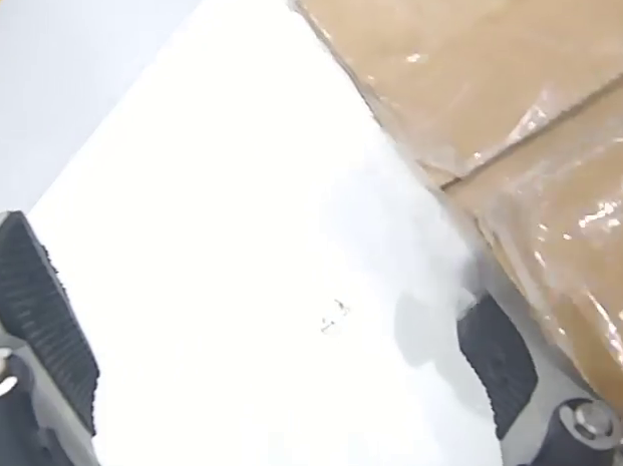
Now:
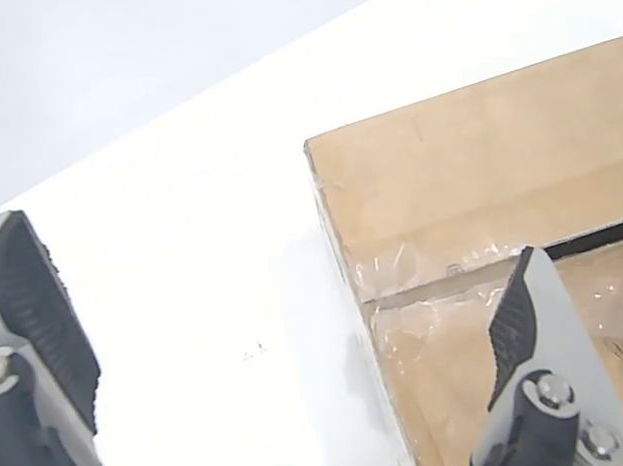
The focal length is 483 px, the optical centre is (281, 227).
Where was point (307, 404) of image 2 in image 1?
[425, 388]
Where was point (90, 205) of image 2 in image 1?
[110, 187]
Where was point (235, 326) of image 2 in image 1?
[299, 293]
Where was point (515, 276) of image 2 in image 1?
moved
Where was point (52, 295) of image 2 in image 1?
on the gripper
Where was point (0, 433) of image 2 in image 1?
on the gripper
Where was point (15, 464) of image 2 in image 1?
on the gripper
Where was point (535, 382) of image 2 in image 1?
on the gripper
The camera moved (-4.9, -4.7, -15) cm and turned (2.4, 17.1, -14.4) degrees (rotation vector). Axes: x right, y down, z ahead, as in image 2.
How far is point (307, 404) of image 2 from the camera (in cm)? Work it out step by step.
Same point in image 1: (425, 388)
Lens distortion: small
Without the rotation = (425, 388) rotated by (-2.4, -17.1, 14.4) degrees = (233, 418)
Shift in x = 233 - 307 = -74 px
Pixels from centre = 233 - 281 = -48 px
Depth = (focal length * move right - pixels from centre * move ahead) / shift = (483 * (-4.9) - (-48) * (-15)) / (-74) = (-2366.7 - 720) / (-74) = -3086.7 / (-74) = 41.7 cm
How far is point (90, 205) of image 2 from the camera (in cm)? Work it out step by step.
Same point in image 1: (110, 187)
Lens distortion: small
Without the rotation = (110, 187) rotated by (-2.4, -17.1, 14.4) degrees = (-58, 134)
Shift in x = -58 - 90 = -148 px
Pixels from centre = -58 - 281 = -339 px
Depth = (focal length * move right - pixels from centre * move ahead) / shift = (483 * (-4.9) - (-339) * (-15)) / (-148) = (-2366.7 - 5085) / (-148) = -7451.7 / (-148) = 50.3 cm
